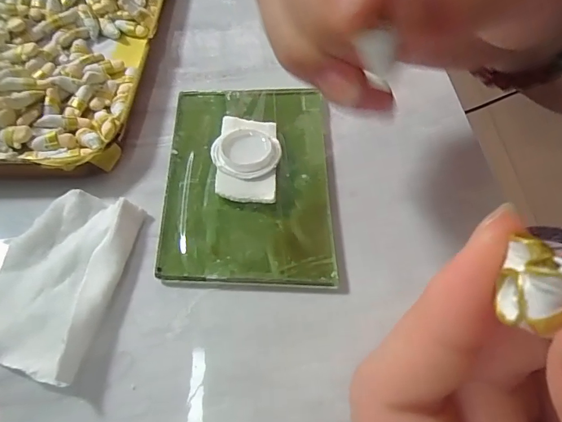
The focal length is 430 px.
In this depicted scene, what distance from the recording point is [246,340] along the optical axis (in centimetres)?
14.1

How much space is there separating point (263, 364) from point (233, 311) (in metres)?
0.02

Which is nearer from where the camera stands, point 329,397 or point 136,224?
point 329,397

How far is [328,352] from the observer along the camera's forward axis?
0.453ft

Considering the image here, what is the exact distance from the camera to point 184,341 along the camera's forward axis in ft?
0.46

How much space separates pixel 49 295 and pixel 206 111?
10.4 centimetres

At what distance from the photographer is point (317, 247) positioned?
0.515ft

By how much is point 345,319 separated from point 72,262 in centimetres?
9.9

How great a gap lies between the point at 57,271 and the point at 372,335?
11.2 cm

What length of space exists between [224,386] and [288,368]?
0.066 feet

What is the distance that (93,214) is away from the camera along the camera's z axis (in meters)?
0.17

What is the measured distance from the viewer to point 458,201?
6.88 inches

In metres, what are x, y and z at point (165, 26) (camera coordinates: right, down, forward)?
(-0.067, -0.106, 0.247)

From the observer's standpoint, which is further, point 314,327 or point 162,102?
point 162,102

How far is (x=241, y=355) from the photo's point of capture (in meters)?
0.14

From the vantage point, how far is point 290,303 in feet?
0.49

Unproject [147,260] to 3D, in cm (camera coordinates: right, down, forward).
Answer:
(-4.9, 1.8, 15.9)

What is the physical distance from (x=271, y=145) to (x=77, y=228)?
0.08m

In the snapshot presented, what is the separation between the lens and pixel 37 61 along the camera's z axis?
0.21 meters

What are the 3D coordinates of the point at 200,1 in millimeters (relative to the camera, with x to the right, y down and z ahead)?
(-50, -130, 266)

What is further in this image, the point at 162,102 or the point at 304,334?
the point at 162,102

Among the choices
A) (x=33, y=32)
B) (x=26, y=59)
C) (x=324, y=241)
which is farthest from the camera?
(x=33, y=32)

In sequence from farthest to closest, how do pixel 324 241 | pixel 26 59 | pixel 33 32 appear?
pixel 33 32
pixel 26 59
pixel 324 241
